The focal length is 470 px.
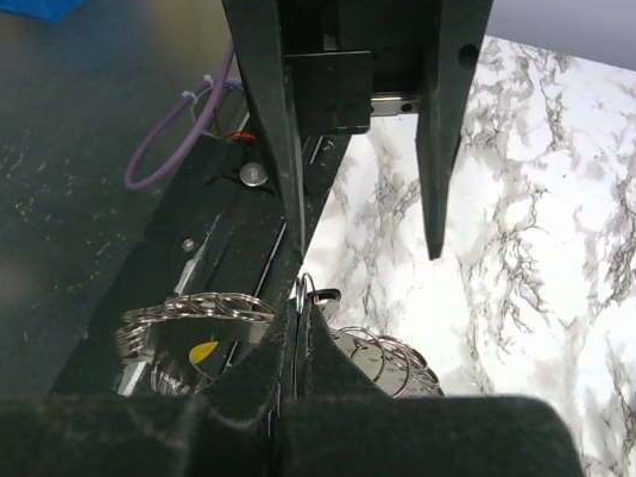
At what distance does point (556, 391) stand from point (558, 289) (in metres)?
0.100

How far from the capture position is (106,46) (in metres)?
0.588

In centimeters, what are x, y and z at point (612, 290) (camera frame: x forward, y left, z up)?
(44.2, -28.3, -5.0)

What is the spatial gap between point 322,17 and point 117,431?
0.205m

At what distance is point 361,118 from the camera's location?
0.239 meters

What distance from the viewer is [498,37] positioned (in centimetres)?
67.1

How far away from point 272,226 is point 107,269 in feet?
0.520

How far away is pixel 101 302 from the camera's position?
411 mm

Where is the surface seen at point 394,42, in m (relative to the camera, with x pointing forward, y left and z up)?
(0.205, -0.033, 0.085)

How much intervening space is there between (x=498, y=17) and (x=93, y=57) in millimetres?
540

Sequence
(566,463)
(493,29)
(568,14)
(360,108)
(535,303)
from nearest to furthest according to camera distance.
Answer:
(566,463) < (360,108) < (535,303) < (568,14) < (493,29)

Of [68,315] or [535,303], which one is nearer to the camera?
[68,315]

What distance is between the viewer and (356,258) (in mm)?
448

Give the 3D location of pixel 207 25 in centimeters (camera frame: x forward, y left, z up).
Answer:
(61.9, 14.5, 27.9)

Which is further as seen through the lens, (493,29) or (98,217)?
(493,29)

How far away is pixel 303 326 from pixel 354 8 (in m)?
0.137

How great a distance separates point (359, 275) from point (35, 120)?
1.307 feet

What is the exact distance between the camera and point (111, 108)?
534mm

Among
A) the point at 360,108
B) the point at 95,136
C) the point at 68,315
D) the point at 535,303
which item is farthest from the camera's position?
the point at 95,136

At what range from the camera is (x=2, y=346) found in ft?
1.268

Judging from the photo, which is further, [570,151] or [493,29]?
[493,29]

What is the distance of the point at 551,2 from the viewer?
61.8 centimetres

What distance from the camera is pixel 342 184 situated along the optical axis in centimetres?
49.4
